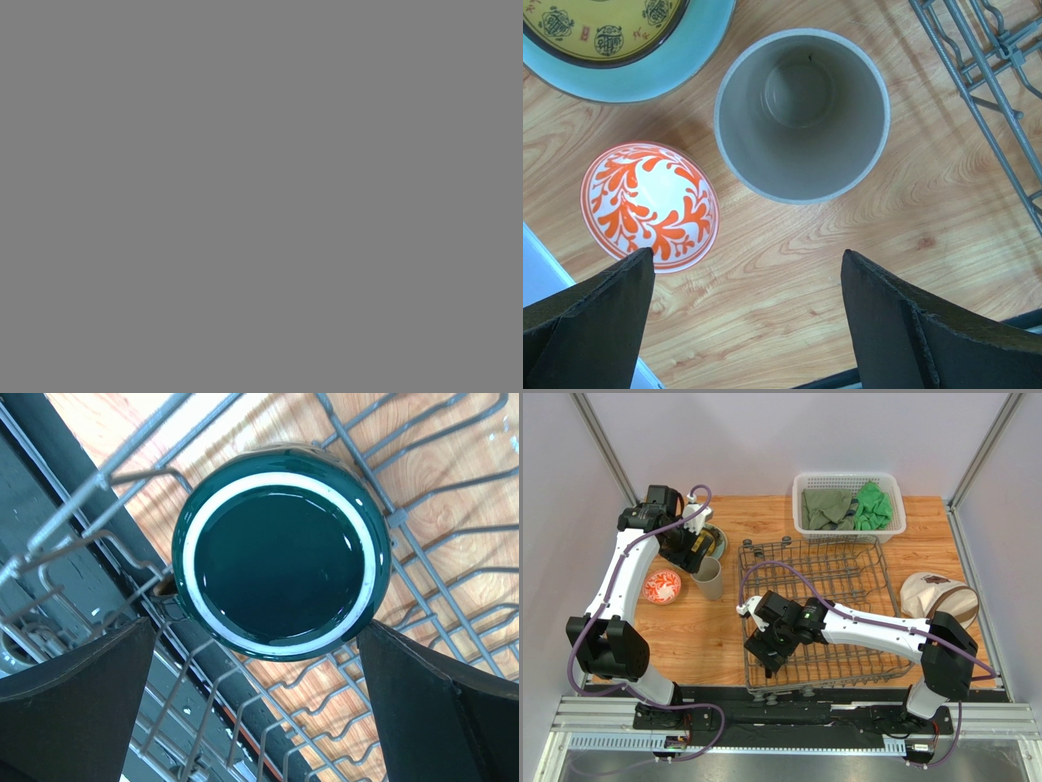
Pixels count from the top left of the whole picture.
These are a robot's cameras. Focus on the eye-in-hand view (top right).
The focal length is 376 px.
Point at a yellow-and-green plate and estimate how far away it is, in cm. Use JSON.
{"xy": [609, 34], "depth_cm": 27.4}
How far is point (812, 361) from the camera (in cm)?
41.9
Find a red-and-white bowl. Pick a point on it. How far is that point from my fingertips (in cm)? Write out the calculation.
Where the fingertips would meet: pixel (747, 258), depth ≈ 14.9 cm
Red-and-white bowl: pixel (649, 205), depth ≈ 34.6 cm
Forward = object depth - fingertip depth = 34.6 - 14.9 = 19.7 cm
Right of the fingertips ≈ -9.1 cm
Down from the fingertips ≈ -2.4 cm
Total distance = sqrt(forward^2 + right^2 + down^2) = sqrt(19.7^2 + (-9.1)^2 + (-2.4)^2) = 21.8 cm
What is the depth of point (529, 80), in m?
0.327
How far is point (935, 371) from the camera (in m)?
0.073
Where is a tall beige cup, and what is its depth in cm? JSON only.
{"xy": [801, 112], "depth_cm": 30.8}
